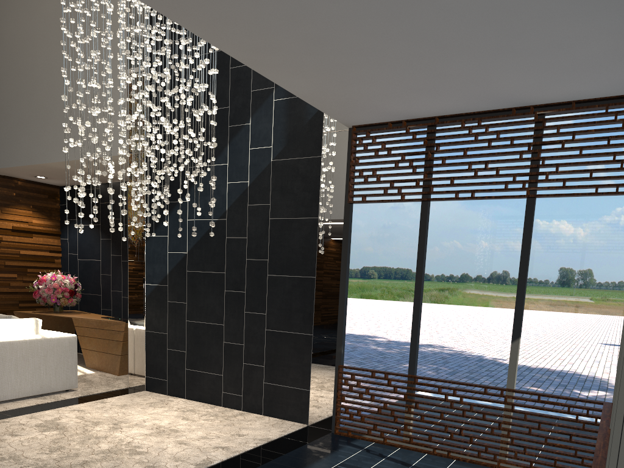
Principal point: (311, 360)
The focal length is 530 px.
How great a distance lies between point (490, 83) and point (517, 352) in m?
1.94

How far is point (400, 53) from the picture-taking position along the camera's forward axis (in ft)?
10.2

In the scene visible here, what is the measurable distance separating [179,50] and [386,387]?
4213 millimetres

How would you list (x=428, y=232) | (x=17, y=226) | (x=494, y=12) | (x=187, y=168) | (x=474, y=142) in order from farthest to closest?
(x=17, y=226)
(x=187, y=168)
(x=428, y=232)
(x=474, y=142)
(x=494, y=12)

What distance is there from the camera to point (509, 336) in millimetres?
4221

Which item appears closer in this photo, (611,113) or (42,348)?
(611,113)

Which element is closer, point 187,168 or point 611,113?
point 611,113

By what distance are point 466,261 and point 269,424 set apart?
241 centimetres

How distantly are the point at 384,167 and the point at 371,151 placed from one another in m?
0.18

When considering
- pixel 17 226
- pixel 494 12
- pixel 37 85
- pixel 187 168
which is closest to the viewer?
pixel 494 12

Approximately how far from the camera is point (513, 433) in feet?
14.0

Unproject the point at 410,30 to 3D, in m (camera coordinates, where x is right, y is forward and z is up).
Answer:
(0.53, 2.82, 1.77)

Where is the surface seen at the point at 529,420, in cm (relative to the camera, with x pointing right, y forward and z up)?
(170, 411, -47)

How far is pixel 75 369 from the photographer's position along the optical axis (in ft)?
20.3

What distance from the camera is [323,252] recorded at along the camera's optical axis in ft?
16.4

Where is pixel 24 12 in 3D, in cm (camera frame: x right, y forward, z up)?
(-375, 685, 453)

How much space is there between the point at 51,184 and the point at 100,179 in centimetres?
132

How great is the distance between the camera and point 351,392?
4875 millimetres

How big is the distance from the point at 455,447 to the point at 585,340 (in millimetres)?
1353

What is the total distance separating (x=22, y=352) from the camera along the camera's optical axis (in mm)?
5613

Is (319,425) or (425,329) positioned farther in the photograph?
(319,425)

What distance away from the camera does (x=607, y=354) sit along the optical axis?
3882mm

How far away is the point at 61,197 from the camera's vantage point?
8.86m
